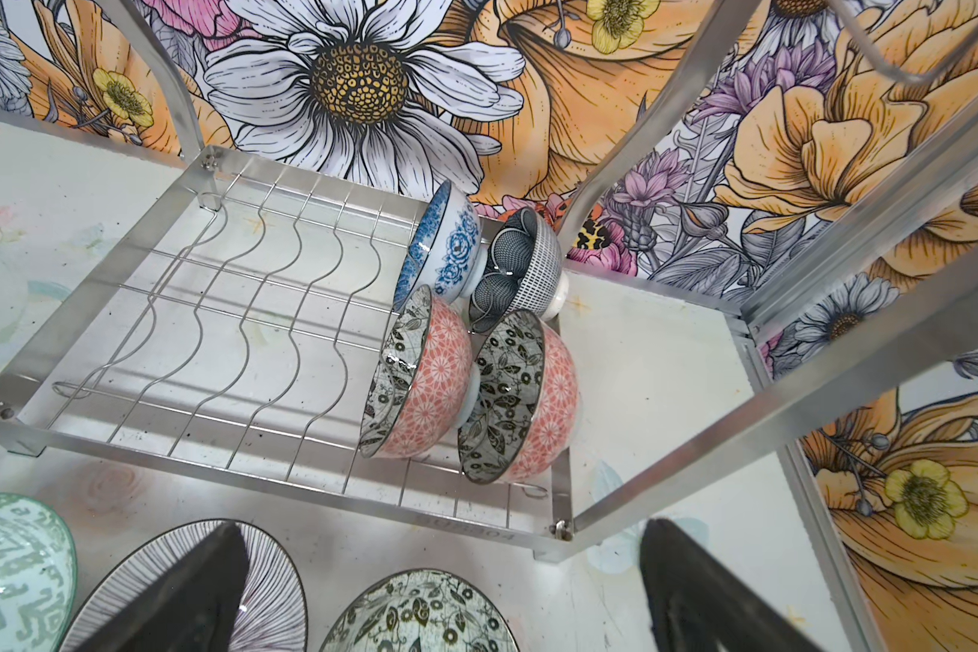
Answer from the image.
What horizontal direction, left or right, takes the dish rack seen at (197,368) to the pink-sided bowl seen at (421,390) in this picture?
(1) left (2) right
2

To get to the pink-sided bowl seen at (421,390), which way along the depth axis does the dish rack seen at (197,368) move, closer to the camera or farther from it?
(1) farther (2) closer
2

